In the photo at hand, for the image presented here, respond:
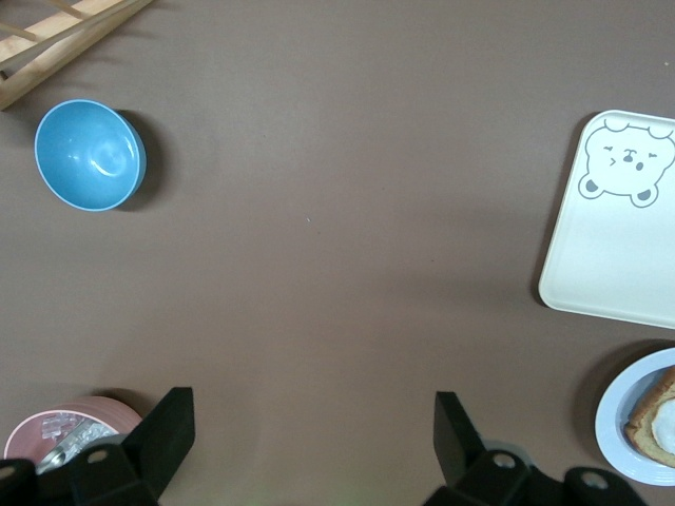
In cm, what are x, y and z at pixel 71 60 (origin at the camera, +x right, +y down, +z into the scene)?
(-35.3, -25.8, 53.0)

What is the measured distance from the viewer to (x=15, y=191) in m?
0.573

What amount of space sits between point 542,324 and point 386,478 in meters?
0.340

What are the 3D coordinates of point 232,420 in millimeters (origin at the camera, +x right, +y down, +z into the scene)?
(-169, 254, 636)

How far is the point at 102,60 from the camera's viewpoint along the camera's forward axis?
529 millimetres

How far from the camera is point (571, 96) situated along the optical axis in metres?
0.513

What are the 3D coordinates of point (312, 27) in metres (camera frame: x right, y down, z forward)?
(-0.035, -0.288, 0.509)

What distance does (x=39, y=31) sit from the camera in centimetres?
47.5

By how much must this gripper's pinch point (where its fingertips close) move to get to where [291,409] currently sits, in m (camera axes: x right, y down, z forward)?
(-0.065, 0.171, 0.463)

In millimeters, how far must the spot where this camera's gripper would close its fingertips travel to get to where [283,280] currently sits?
426

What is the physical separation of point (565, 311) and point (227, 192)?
50.1cm

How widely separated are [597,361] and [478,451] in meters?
0.587

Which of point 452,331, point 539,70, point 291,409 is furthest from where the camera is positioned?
point 291,409

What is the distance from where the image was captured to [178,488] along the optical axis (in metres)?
0.669

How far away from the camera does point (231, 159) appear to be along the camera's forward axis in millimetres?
549

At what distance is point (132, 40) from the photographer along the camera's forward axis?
522 mm

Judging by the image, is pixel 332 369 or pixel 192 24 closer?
pixel 192 24

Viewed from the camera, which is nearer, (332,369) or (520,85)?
(520,85)

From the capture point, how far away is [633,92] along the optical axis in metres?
0.508

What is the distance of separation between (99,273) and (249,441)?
342 mm

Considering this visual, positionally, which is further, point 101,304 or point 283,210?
point 101,304

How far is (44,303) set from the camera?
1.994 feet

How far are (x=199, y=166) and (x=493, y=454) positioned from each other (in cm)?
53.2

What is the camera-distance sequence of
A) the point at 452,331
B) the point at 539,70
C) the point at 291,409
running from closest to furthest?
the point at 539,70 < the point at 452,331 < the point at 291,409

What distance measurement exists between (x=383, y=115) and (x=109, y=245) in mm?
425

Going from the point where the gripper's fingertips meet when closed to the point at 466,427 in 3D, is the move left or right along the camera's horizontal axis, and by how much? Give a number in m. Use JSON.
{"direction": "right", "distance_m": 0.048}

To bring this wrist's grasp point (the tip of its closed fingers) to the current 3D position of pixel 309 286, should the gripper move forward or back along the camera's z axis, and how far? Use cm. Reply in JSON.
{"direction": "forward", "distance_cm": 41.9}
